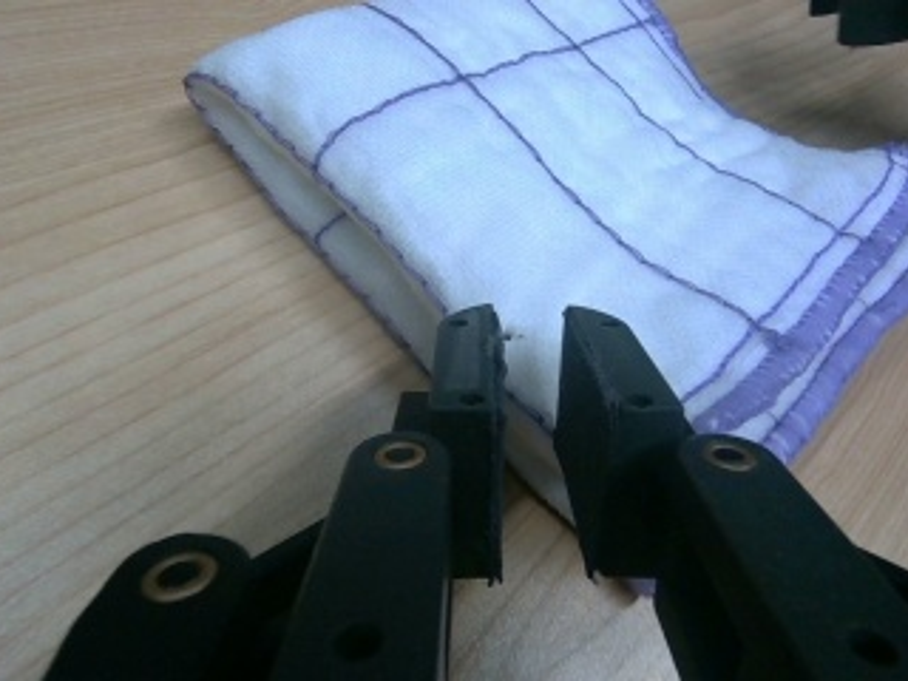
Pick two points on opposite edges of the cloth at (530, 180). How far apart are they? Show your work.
True span ≈ 15.3 cm
Edges: (262, 34), (860, 359)
Apparent span = √((860 − 262)² + (359 − 34)²) = 681 px
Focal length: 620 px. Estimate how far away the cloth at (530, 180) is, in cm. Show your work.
Depth = focal length × true span / apparent span = 620 × 15.3 / 681 = 13.9 cm
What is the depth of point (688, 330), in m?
0.115
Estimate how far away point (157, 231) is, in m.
0.128
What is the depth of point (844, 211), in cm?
14.9
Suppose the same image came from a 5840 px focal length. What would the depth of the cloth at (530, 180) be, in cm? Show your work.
Depth = focal length × true span / apparent span = 5840 × 15.3 / 681 = 131.2 cm
